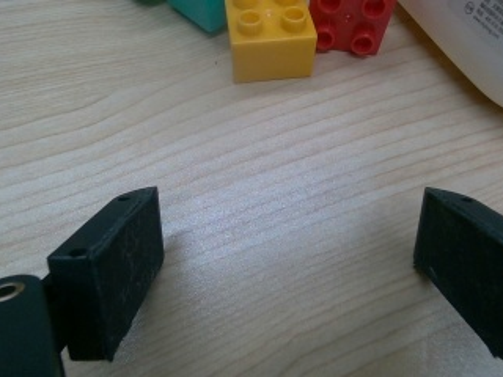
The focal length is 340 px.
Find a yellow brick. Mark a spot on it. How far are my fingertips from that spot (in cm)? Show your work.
Where the fingertips would meet: at (285, 211), depth ≈ 11.4 cm
Yellow brick: at (271, 25), depth ≈ 12.5 cm
Forward = object depth − fingertip depth = 12.5 − 11.4 = 1.1 cm
Right of the fingertips ≈ -0.4 cm
Down from the fingertips ≈ -6.7 cm
Total distance = √(forward² + right² + down²) = √(1.1² + (-0.4)² + (-6.7)²) = 6.8 cm
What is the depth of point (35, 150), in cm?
12.1
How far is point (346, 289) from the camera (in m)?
0.10
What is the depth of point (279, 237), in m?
0.11
